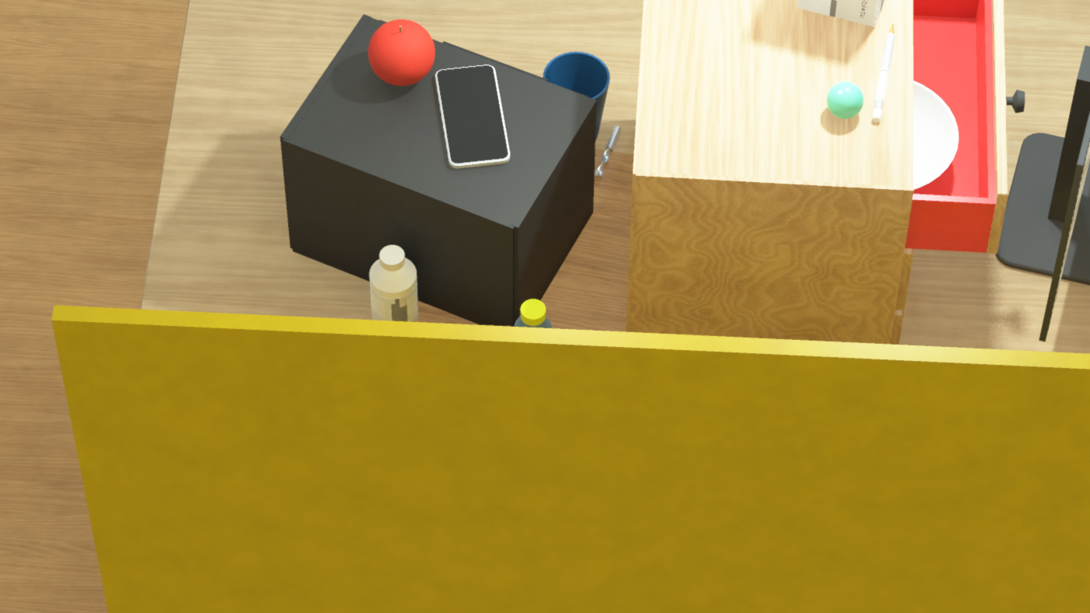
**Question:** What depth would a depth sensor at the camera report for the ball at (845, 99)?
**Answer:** Roughly 3.75m.

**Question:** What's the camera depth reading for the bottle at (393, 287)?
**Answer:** Depth: 3.97m.

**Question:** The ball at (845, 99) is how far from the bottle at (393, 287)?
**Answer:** About 0.61m apart.

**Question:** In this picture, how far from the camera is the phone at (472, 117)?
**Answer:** I'd estimate 3.96m.

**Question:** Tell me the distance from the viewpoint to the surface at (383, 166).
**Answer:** Roughly 3.92m from the viewpoint.

